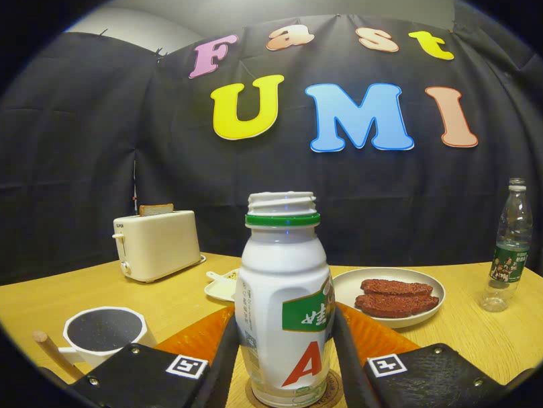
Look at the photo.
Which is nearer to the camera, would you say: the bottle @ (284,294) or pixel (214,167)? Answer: Going with the bottle @ (284,294).
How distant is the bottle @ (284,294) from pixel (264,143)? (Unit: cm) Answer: Roughly 69.6 cm in a straight line.
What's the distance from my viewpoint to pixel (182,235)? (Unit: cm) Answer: Estimated at 53.8 cm.
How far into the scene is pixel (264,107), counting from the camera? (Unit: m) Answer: 0.727 m or so.
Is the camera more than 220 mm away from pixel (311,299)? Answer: no
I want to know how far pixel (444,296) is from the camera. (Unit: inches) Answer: It's roughly 8.1 in from the lens.
